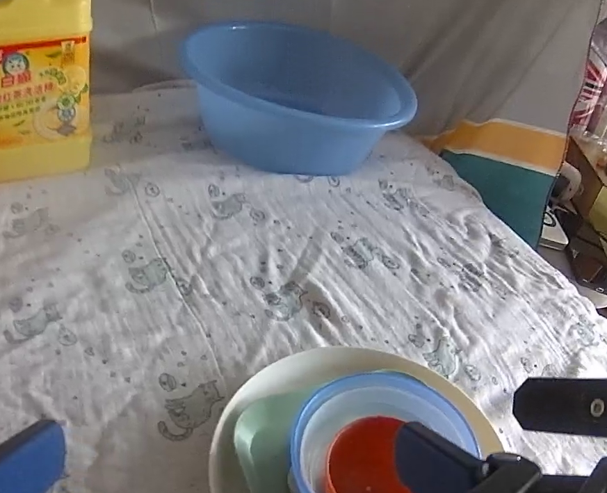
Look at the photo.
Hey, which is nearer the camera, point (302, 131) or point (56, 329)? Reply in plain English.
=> When point (302, 131) and point (56, 329) are compared by distance to the camera, the closer is point (56, 329).
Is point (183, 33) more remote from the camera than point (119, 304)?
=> Yes
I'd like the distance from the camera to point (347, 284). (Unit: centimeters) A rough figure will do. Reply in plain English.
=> Point (347, 284) is at a depth of 43cm.
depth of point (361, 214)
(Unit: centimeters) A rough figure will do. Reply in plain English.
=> Point (361, 214) sits 53cm from the camera.
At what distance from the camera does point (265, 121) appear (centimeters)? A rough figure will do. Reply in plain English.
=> Along the camera's viewing axis, point (265, 121) is 49cm out.
